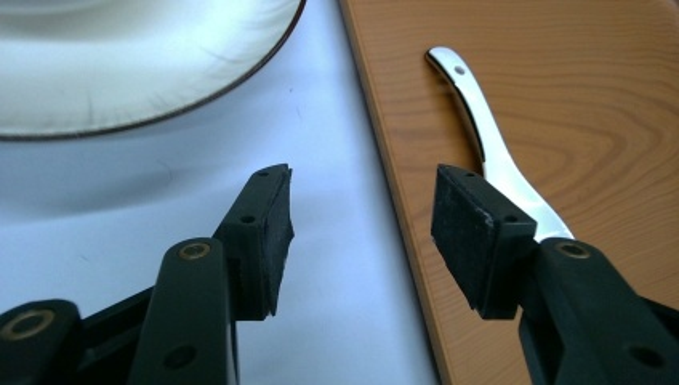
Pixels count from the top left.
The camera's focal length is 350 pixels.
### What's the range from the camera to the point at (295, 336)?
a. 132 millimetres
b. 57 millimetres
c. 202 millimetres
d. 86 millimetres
a. 132 millimetres

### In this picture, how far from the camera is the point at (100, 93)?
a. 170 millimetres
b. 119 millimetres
b. 119 millimetres

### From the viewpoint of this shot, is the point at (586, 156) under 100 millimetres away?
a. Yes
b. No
b. No

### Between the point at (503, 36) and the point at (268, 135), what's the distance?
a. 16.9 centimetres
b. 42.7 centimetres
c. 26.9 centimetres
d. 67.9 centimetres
a. 16.9 centimetres

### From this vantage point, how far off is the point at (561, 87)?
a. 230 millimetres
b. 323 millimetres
a. 230 millimetres

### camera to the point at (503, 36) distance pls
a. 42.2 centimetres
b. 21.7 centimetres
b. 21.7 centimetres

